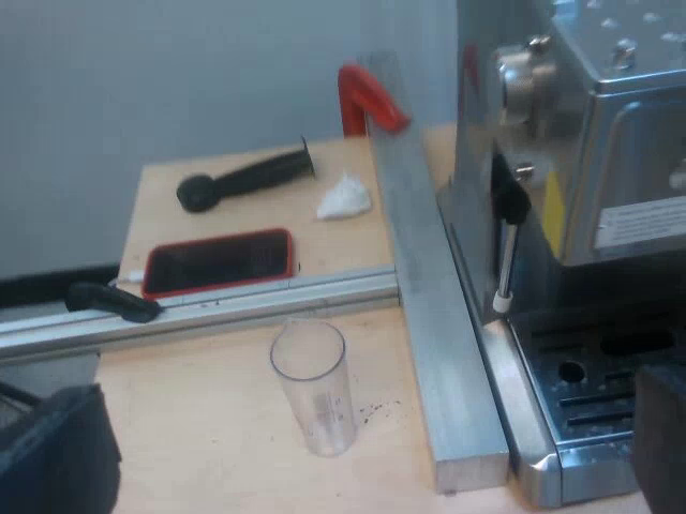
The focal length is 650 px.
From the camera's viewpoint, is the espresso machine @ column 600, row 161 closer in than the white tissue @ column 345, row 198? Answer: Yep.
